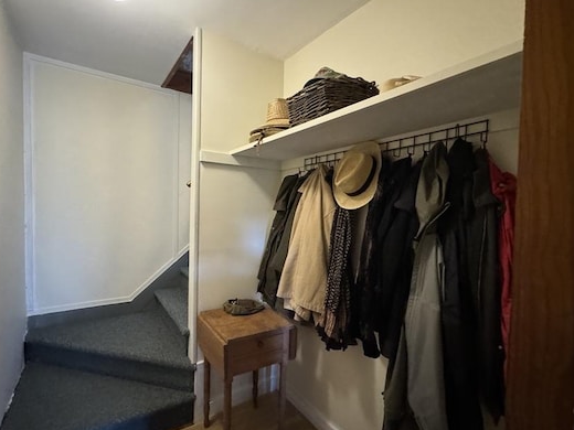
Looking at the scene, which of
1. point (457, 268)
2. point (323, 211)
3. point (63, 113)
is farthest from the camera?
point (63, 113)

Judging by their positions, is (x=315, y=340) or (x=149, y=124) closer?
(x=315, y=340)

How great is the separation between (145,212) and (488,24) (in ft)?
7.99

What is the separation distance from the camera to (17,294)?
161 centimetres

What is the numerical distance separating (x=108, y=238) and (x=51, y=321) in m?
0.71

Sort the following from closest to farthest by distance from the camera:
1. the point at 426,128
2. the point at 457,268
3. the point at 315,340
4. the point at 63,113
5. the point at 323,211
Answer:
the point at 457,268 → the point at 426,128 → the point at 323,211 → the point at 315,340 → the point at 63,113

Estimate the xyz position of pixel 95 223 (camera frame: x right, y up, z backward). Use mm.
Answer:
(-1552, -72, -2111)

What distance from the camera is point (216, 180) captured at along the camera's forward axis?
167 centimetres

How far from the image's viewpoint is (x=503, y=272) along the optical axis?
811mm

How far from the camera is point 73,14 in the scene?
4.74 ft

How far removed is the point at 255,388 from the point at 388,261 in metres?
1.31

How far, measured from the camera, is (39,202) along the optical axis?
1899mm

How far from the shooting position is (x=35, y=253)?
1895mm

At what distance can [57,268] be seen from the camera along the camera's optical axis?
1973mm

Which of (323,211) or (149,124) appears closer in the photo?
(323,211)

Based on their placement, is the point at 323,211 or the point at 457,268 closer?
the point at 457,268

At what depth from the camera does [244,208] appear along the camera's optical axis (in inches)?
69.7

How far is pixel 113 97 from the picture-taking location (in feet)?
7.00

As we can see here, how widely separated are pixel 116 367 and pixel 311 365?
4.09 ft

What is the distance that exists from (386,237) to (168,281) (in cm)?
211

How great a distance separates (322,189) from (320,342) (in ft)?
3.04

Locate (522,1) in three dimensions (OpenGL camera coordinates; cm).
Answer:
(75, 68, -91)

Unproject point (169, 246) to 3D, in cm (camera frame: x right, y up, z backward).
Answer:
(-109, -30, -243)
